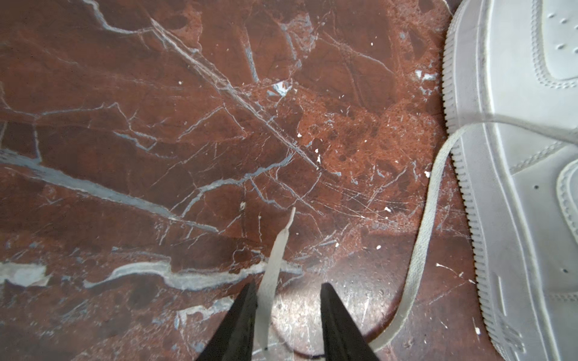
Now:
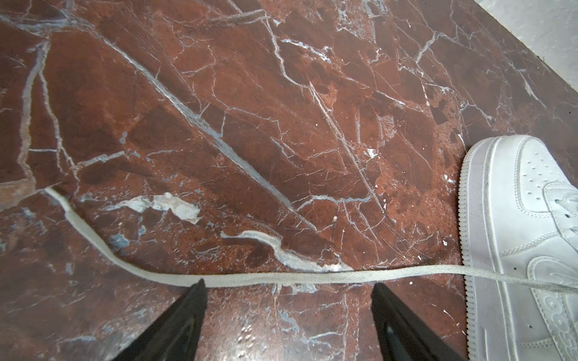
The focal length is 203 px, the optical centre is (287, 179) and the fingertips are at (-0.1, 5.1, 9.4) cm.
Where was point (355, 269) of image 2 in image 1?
[289, 259]
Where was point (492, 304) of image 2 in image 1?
[505, 243]
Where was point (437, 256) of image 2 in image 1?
[417, 196]
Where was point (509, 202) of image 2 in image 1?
[524, 78]
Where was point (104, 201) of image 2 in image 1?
out of view
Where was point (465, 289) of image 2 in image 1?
[468, 226]
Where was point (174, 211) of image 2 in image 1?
[12, 280]
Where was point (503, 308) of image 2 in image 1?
[522, 246]
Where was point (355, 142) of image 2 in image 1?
[251, 82]
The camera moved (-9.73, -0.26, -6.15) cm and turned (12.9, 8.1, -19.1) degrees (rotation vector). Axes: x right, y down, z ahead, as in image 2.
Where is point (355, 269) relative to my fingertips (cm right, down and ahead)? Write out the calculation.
Match in image 1: (289, 259)
Lens distortion: small
Without the rotation = (289, 259) rotated by (-12.9, -8.1, 19.1) degrees = (220, 310)
Disparity in x = 220 - 355 = -135 px
Pixels from centre = 220 - 287 = -67 px
Depth = (focal length × move right - pixels from centre × move ahead) / disparity = (203 × (-9.73) - (-67) × (-6.15)) / (-135) = (-1975.19 - 412.05) / (-135) = -2387.24 / (-135) = 17.7 cm
Right of the camera ≈ 5.9 cm
Down from the camera ≈ 7.3 cm
From the fingertips = (right, down, depth) - fingertips = (5.9, 7.3, 17.7) - (-0.1, 5.1, 9.4) = (6.0, 2.2, 8.3) cm
Between the fingers? no
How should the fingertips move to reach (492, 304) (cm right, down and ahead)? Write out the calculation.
Match in image 1: (505, 243)
Lens distortion: small
Without the rotation = (505, 243) rotated by (-12.9, -8.1, 19.1) degrees = (436, 352)
Disparity in x = 436 - 492 = -56 px
Pixels from centre = 436 - 287 = 149 px
Depth = (focal length × move right - pixels from centre × move ahead) / disparity = (203 × (-9.73) - 149 × (-6.15)) / (-56) = (-1975.19 - (-916.35)) / (-56) = -1058.84 / (-56) = 18.9 cm
Right of the camera ≈ 19.1 cm
Down from the camera ≈ 10.9 cm
From the fingertips = (right, down, depth) - fingertips = (19.1, 10.9, 18.9) - (-0.1, 5.1, 9.4) = (19.2, 5.8, 9.5) cm
Between the fingers? no
